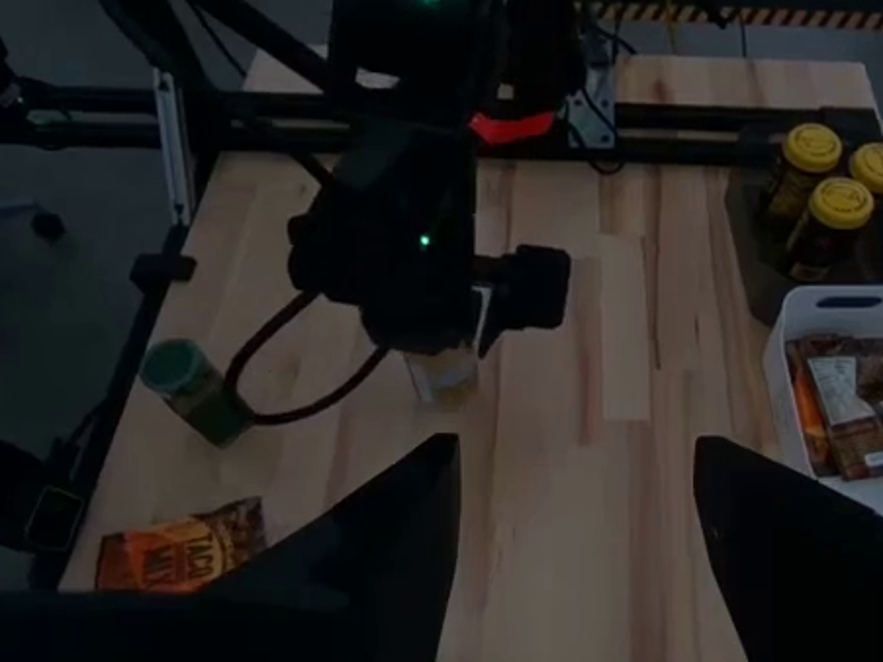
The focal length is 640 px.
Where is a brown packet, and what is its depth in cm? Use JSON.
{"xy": [848, 365], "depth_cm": 55.4}
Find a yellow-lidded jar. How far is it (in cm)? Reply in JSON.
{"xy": [823, 237], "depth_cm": 56.7}
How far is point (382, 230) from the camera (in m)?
0.29
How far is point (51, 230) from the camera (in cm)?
168.2
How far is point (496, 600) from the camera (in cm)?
49.0
